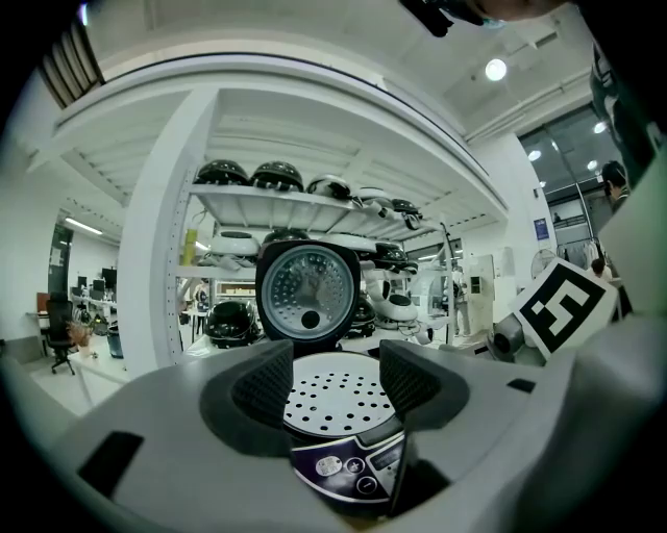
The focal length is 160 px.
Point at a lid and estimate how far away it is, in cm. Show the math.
Position in the image: (306, 293)
Edges: (255, 294), (359, 294)
Apparent size = 359 - 255 = 104 px
Actual size: about 26.0 cm
Depth = focal length * actual size / apparent size = 160 * 26.0 / 104 = 40.0 cm
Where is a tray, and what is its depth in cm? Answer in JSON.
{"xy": [340, 395], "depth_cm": 25.2}
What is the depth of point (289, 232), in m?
0.824
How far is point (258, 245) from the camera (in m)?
0.823
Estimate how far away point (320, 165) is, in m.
1.868
